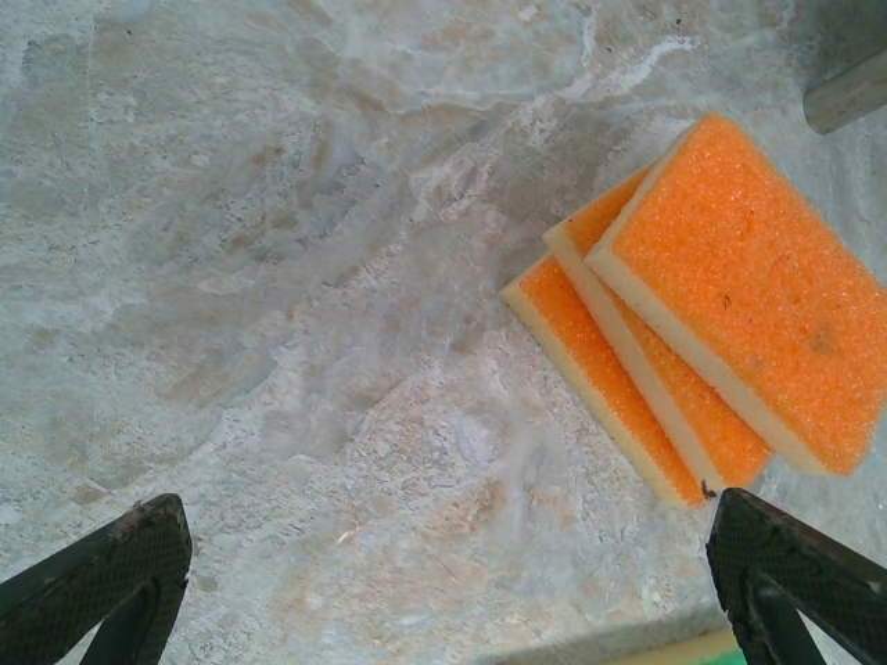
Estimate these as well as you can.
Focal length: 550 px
The side-to-side move that centers the gripper on the pale orange sponge at [715, 252] is 8.6 centimetres to the right.
The approach-axis offset between the TCP and the pale orange sponge at [715, 252] is 9.7 centimetres.
